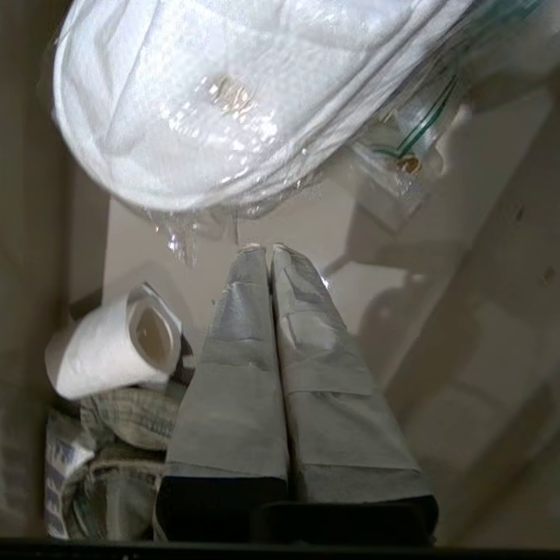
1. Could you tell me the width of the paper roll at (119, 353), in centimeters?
6.5 centimeters
